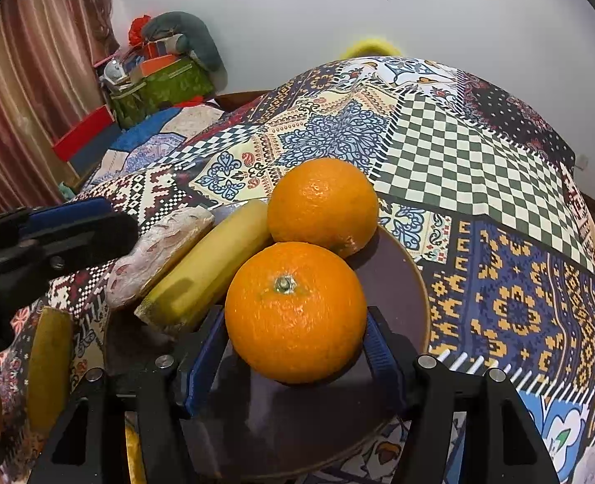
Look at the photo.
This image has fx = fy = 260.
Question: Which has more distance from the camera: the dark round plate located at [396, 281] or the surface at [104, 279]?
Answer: the surface at [104, 279]

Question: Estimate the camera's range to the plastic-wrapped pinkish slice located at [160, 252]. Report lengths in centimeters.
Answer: 12.5 cm

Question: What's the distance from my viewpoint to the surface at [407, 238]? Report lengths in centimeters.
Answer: 17.5 cm

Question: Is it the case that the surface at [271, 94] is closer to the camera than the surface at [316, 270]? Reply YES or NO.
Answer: NO

